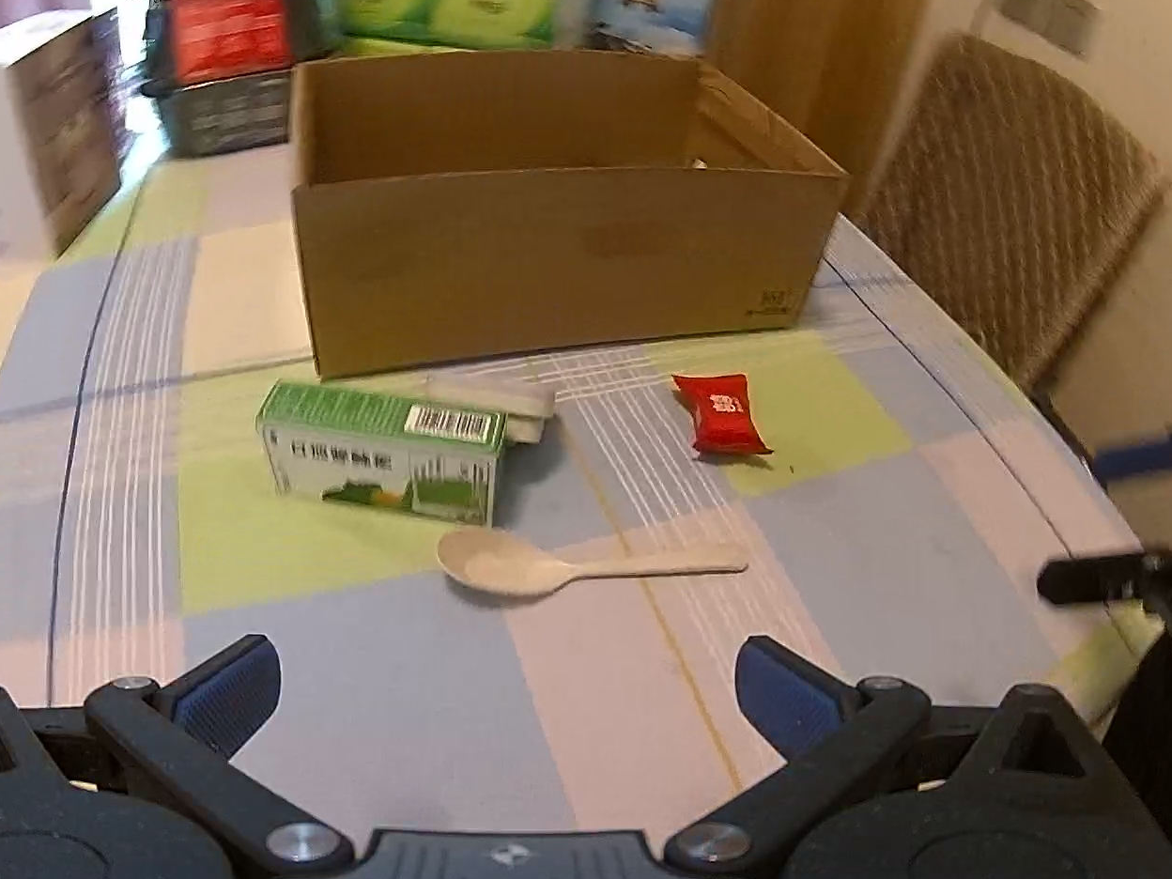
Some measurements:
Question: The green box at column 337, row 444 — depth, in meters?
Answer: 0.316

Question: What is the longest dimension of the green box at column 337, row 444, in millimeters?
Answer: 115

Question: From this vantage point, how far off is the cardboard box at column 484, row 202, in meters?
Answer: 0.341

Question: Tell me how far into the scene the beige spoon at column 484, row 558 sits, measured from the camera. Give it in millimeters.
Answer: 325

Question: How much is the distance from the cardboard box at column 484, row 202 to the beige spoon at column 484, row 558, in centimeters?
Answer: 17.9

